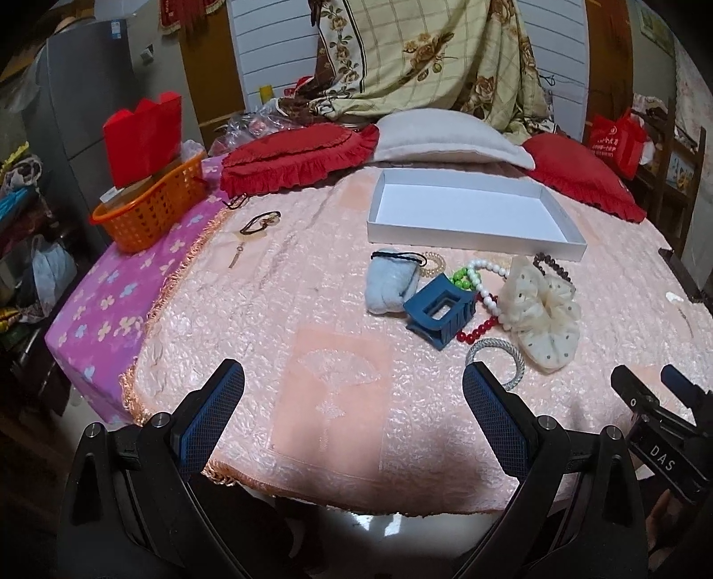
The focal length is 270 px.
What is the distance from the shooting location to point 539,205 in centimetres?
42.7

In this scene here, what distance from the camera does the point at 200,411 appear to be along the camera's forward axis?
71mm

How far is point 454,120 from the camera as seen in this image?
526mm

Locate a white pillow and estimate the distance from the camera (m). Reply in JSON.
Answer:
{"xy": [449, 137], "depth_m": 0.508}

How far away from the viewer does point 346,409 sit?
0.215 metres

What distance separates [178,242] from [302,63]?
1094 millimetres

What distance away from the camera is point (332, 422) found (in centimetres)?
20.8

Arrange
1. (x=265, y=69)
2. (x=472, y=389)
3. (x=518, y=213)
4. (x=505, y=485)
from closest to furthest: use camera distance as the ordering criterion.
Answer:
1. (x=472, y=389)
2. (x=505, y=485)
3. (x=518, y=213)
4. (x=265, y=69)

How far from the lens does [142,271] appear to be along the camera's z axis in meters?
0.409

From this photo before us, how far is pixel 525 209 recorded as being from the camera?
415 millimetres

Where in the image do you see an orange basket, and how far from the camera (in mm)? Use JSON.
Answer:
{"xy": [149, 212], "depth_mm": 430}

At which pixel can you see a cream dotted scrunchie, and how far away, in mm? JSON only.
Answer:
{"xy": [541, 310], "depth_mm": 222}

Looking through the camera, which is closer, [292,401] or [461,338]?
[292,401]

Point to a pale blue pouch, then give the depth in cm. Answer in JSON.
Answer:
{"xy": [390, 282], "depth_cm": 27.0}

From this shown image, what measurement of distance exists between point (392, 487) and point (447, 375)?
10.9cm

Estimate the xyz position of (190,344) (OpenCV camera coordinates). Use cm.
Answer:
(-18.9, 6.2, 27.5)

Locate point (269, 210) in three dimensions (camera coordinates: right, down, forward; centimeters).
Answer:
(-15.4, -15.1, 47.8)

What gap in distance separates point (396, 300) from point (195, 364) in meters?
0.224

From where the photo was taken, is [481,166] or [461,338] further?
[481,166]

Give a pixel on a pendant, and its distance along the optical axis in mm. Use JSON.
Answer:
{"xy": [259, 222], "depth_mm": 457}

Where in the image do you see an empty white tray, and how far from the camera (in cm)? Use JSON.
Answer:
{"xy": [473, 233], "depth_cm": 32.4}

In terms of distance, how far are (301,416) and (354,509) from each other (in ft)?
0.301

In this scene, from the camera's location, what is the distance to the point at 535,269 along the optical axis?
24.2cm
